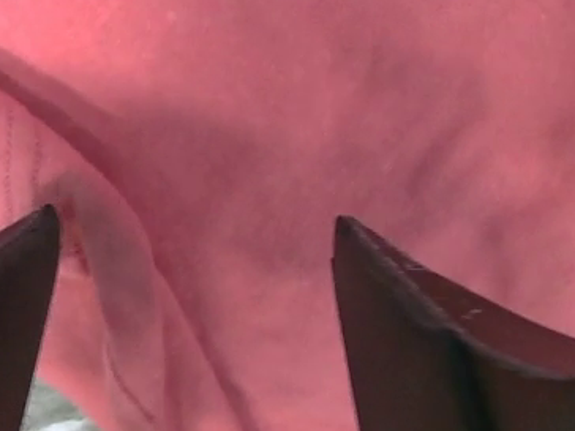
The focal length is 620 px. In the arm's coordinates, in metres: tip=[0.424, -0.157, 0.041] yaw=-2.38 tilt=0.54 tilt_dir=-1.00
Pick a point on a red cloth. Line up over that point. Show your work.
Red cloth: pixel (212, 11)
Where the gripper would land: (188, 186)
Offset right in the picture ≈ 0.006 m
Offset up in the picture ≈ 0.048 m
Picture right, in the arm's axes = (cos(yaw), sin(yaw)) = (cos(-2.38), sin(-2.38)) = (-0.724, -0.690)
Picture up, in the arm's axes = (-sin(yaw), cos(yaw)) = (0.690, -0.724)
Move = offset right × picture right + offset up × picture up = 0.006 × (-0.724, -0.690) + 0.048 × (0.690, -0.724) = (0.029, -0.039) m
Target = tip + move = (0.424, -0.157) + (0.029, -0.039) = (0.453, -0.196) m
Distance to move = √(0.029² + (-0.039)²) = 0.049 m
Lined up before moving (within 0.02 m)? 0.049 ≥ 0.02, so no
